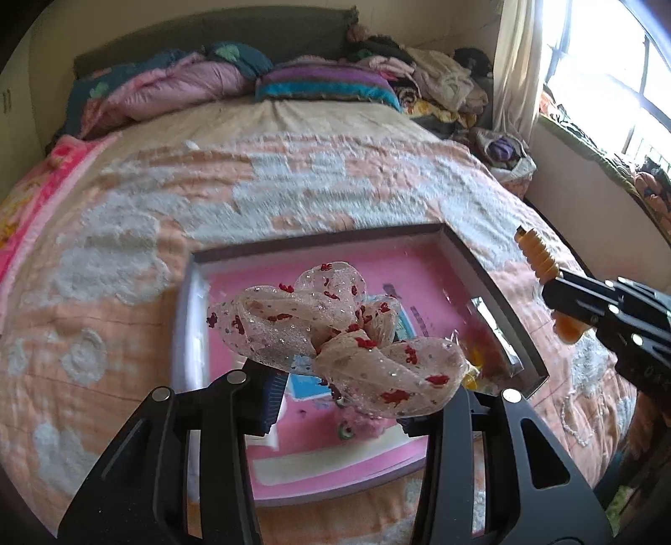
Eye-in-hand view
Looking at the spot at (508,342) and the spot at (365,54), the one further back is the spot at (365,54).
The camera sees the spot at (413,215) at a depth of 15 inches.
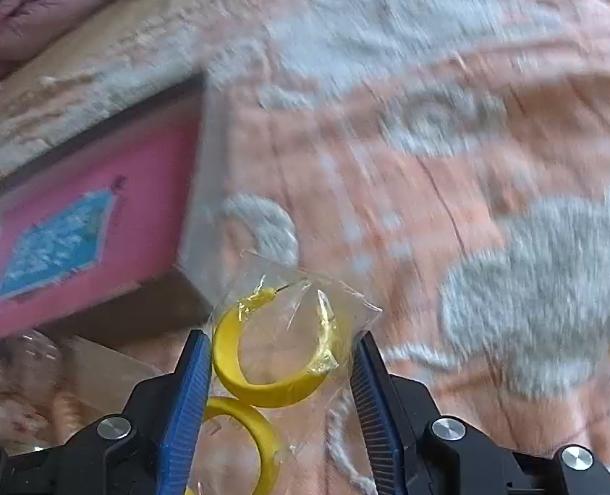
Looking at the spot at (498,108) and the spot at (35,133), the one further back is the spot at (35,133).
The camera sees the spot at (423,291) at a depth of 8 inches.
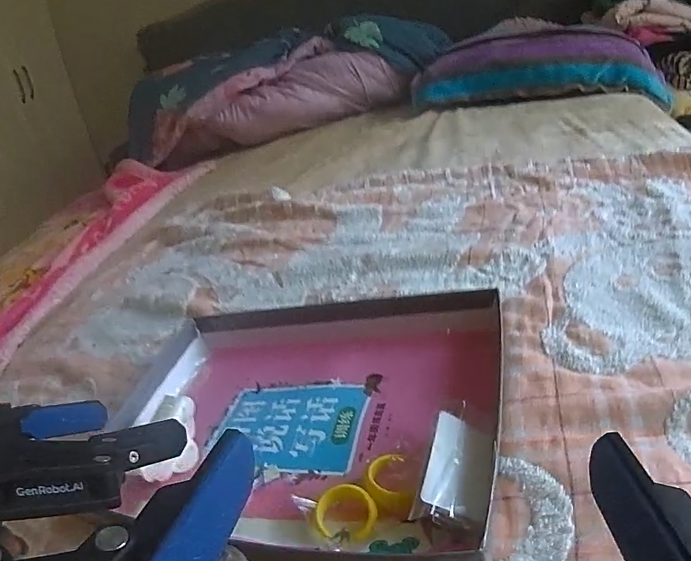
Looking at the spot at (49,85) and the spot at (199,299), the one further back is the spot at (49,85).
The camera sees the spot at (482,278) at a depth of 18 inches.
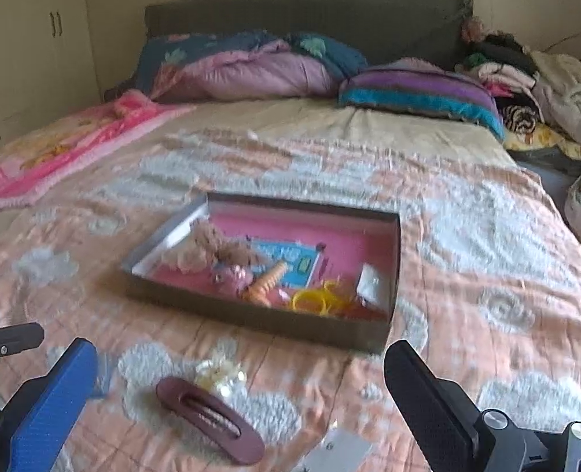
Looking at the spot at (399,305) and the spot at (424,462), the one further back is the spot at (399,305).
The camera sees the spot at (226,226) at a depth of 21 inches.
